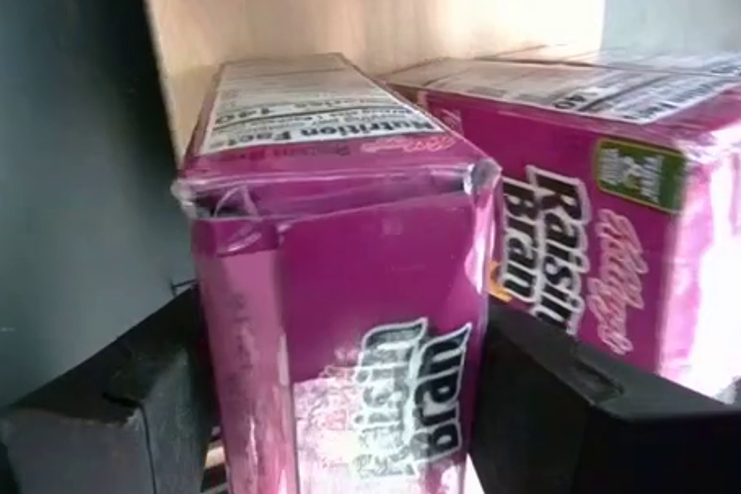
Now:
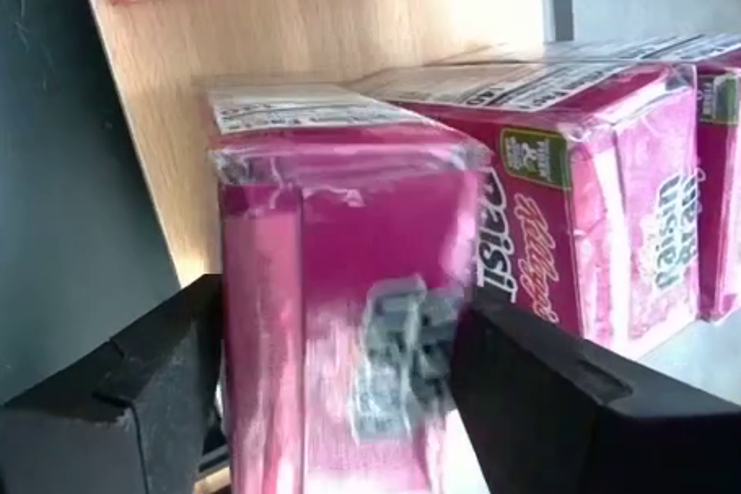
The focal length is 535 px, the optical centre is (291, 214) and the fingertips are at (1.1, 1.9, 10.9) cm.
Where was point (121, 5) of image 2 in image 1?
out of view
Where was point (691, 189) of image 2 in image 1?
out of view
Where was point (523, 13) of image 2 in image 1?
[586, 15]
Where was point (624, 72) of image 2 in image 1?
[738, 89]
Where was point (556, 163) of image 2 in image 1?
[666, 183]
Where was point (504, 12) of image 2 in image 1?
[567, 11]
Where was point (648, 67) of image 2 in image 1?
out of view
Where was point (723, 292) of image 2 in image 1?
out of view
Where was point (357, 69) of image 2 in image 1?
[410, 55]
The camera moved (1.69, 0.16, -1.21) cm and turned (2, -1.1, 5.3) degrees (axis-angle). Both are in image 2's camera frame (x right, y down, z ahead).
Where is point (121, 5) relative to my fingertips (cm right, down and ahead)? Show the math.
Same point in image 1: out of view, so can't triangulate
Depth by eye ≈ 17.4 cm
Right of the camera = (x - centre x) * depth / focal length = (121 - 291) * 17.4 / 535 = -5.5 cm
Down from the camera = (y - centre y) * depth / focal length = (5 - 214) * 17.4 / 535 = -6.8 cm
Offset = (right, down, depth) - fingertips = (-5.5, -6.8, 17.4) - (1.1, 1.9, 10.9) = (-6.6, -8.7, 6.5) cm
Would the fingertips close on that exact spot? no
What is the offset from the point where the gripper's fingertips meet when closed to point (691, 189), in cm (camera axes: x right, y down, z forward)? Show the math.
Same point in image 1: out of view, so can't triangulate
Depth by eye ≈ 12.3 cm
Right of the camera = (x - centre x) * depth / focal length = (691 - 291) * 12.3 / 535 = 9.2 cm
Down from the camera = (y - centre y) * depth / focal length = (189 - 214) * 12.3 / 535 = -0.6 cm
Offset = (right, down, depth) - fingertips = (9.2, -0.6, 12.3) - (1.1, 1.9, 10.9) = (8.1, -2.5, 1.4) cm
Would the fingertips close on that exact spot? no
